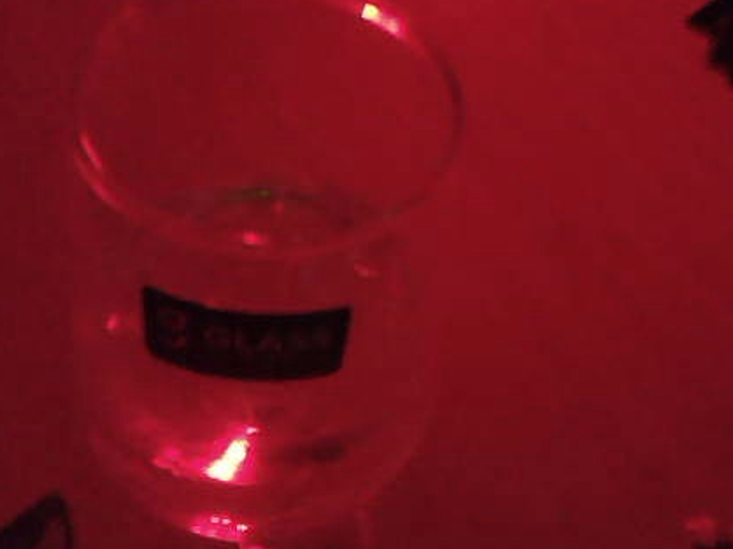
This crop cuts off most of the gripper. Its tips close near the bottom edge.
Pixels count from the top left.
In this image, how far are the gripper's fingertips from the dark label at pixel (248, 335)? approx. 3.3 cm
